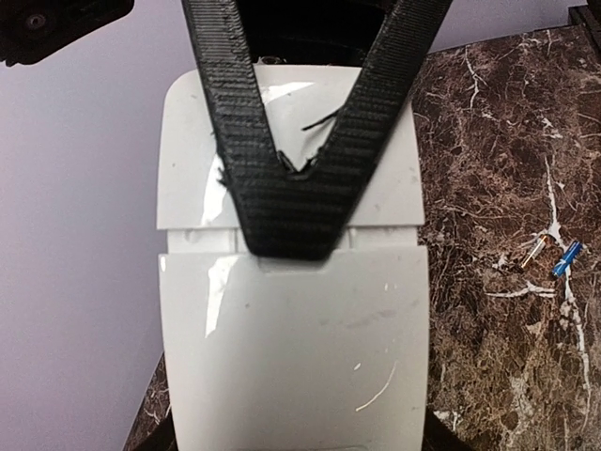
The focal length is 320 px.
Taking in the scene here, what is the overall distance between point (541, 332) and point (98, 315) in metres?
0.66

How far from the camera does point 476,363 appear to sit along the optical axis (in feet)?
0.80

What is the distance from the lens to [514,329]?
0.24 m

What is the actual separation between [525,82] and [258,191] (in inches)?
20.21

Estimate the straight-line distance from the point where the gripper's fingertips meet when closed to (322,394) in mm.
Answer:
42

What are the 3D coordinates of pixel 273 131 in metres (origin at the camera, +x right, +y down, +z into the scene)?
(-0.004, -0.019, 0.062)

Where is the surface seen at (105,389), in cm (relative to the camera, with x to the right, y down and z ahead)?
(-36.9, 32.1, 50.5)

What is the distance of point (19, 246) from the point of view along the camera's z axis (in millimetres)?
414

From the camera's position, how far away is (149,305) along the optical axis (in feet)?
1.93

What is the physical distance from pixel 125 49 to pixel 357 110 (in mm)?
695

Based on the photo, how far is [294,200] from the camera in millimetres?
53

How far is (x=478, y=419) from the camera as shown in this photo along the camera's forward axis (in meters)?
0.21

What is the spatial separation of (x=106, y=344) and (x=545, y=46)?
0.95 meters

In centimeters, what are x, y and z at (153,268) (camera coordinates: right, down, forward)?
(-27.7, 8.3, 59.8)

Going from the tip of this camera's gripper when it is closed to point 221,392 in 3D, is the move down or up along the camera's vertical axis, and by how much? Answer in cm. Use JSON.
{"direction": "up", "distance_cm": 2.1}

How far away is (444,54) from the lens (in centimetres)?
52.1

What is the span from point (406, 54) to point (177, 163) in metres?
0.05

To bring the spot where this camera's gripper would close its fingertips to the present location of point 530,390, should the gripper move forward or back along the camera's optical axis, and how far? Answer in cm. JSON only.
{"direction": "forward", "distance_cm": 10.5}

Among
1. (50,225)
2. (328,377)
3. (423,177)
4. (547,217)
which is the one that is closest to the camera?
(328,377)

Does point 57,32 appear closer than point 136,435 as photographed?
Yes

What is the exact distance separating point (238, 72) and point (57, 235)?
0.58 meters

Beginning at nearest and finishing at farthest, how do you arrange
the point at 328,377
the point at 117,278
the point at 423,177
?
the point at 328,377 < the point at 423,177 < the point at 117,278

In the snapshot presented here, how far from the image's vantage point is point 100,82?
1.664 ft

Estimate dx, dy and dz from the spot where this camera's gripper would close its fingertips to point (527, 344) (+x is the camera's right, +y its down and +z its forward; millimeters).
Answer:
(207, 51, 128)

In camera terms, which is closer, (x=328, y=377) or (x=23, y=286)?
(x=328, y=377)

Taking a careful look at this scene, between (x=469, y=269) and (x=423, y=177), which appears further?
(x=423, y=177)

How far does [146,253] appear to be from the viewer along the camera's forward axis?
588 mm
